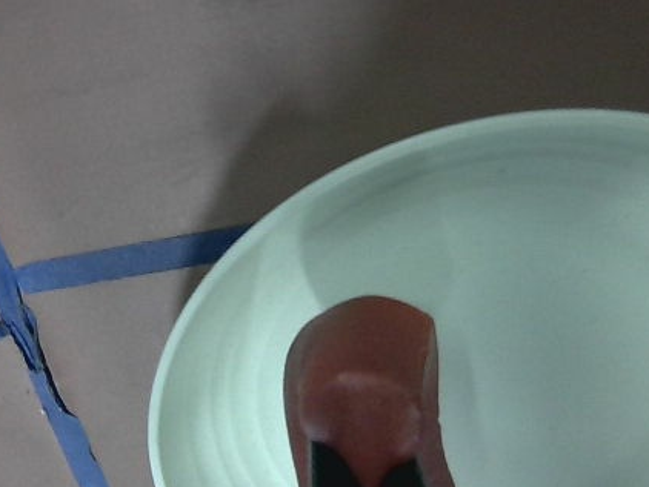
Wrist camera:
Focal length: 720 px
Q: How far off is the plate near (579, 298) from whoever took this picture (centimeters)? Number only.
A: 21.4
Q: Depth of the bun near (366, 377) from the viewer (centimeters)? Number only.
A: 14.5
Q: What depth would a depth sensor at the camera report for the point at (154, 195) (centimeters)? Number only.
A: 20.7
